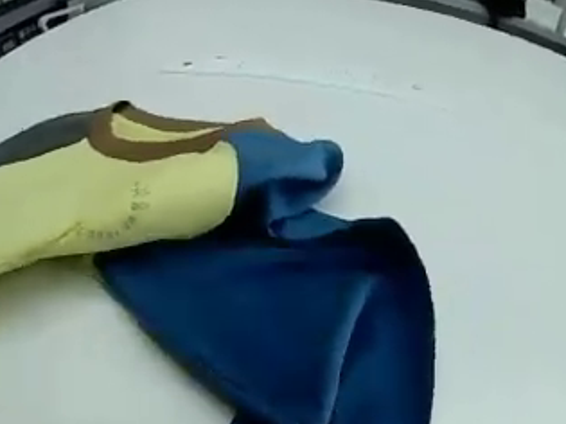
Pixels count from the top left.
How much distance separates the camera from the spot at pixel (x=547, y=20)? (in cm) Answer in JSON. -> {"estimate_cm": 151.3}
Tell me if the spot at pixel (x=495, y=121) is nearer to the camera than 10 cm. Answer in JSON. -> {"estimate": false}
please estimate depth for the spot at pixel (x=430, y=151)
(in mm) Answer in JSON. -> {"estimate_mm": 251}
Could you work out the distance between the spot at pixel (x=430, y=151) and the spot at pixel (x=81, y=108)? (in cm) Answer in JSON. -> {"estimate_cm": 29.3}
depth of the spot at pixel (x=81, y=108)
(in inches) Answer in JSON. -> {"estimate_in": 11.8}
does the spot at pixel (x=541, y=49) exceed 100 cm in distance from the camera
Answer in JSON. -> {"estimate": false}
